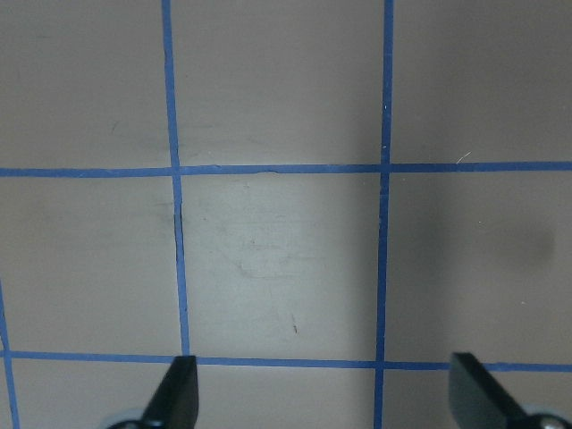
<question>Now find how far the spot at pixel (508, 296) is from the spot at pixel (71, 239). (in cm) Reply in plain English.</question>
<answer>The estimated distance from the spot at pixel (508, 296) to the spot at pixel (71, 239) is 52.3 cm.</answer>
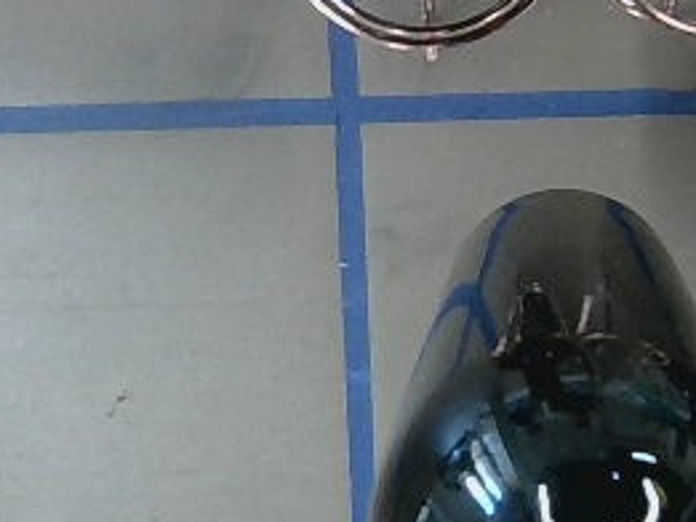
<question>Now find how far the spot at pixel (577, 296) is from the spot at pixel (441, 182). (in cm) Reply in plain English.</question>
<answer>The estimated distance from the spot at pixel (577, 296) to the spot at pixel (441, 182) is 23.0 cm.</answer>
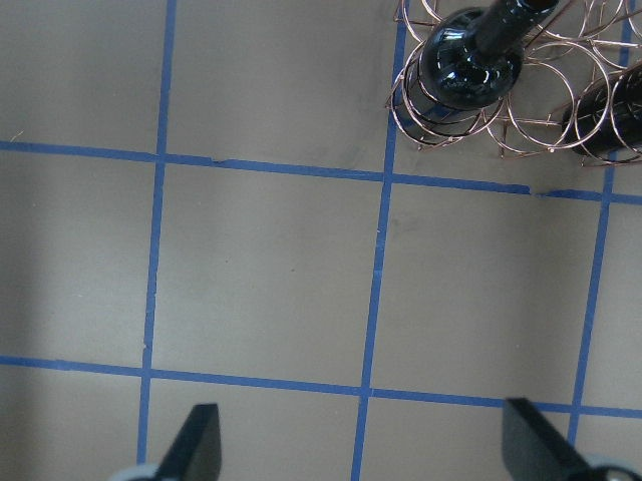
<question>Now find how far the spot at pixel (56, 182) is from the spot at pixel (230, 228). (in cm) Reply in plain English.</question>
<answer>The estimated distance from the spot at pixel (56, 182) to the spot at pixel (230, 228) is 19.3 cm.</answer>
